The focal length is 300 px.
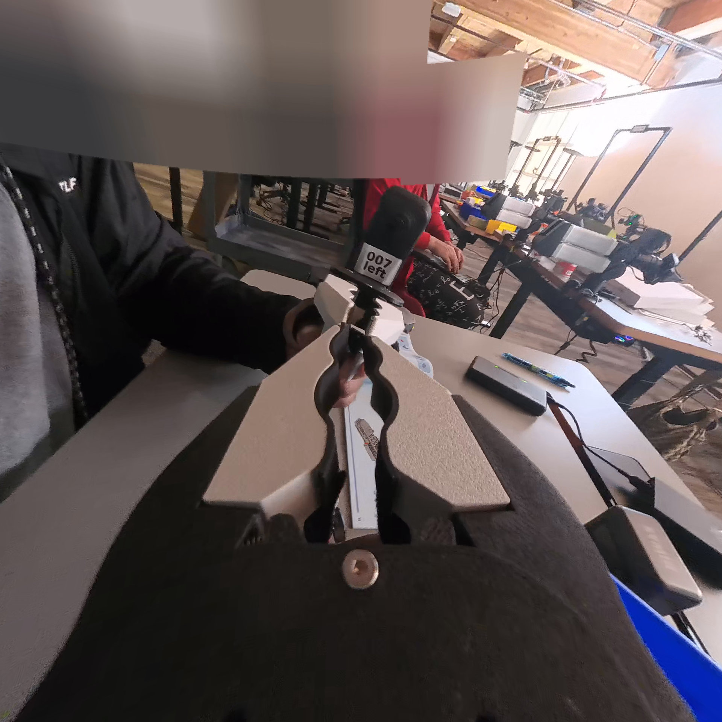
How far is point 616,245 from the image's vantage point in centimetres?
106.2

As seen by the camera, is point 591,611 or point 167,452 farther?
point 167,452

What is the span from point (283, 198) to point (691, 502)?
433.4 centimetres

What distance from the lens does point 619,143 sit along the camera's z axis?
3725 mm

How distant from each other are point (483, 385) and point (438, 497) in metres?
0.477

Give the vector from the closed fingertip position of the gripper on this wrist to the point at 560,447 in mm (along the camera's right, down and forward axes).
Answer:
(291, 140, 288)

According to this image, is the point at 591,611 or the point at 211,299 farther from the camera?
the point at 211,299

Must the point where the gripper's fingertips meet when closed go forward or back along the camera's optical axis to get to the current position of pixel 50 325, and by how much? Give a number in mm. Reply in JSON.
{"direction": "forward", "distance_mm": 106}

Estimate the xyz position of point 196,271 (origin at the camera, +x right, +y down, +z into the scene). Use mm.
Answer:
(-199, -108, 365)

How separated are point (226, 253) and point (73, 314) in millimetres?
1810

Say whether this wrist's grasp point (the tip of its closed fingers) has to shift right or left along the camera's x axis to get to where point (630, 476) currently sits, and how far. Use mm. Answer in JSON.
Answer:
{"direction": "right", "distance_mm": 365}

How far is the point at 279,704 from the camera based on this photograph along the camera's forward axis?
38mm

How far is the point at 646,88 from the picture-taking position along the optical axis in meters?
4.326

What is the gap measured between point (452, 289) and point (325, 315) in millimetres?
1146

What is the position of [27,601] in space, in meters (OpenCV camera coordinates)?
(-0.206, 0.148, 0.187)

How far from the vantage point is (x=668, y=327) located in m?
1.125

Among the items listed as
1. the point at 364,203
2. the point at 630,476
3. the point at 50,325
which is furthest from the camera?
the point at 364,203

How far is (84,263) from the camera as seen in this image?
0.275m

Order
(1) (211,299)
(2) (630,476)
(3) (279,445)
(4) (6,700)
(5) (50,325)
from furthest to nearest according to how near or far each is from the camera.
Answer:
(2) (630,476)
(1) (211,299)
(5) (50,325)
(4) (6,700)
(3) (279,445)

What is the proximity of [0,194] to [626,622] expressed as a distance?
36.1 cm

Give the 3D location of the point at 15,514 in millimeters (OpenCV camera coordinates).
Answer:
(-248, 110, 217)

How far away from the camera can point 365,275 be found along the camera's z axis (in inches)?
11.73

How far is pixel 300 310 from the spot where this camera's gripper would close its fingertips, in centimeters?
15.1

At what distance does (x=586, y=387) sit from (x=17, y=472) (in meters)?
0.818

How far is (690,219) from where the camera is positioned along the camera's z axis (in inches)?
136.89

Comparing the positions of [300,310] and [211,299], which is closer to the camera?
[300,310]

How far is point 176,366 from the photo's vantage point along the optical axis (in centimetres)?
36.4
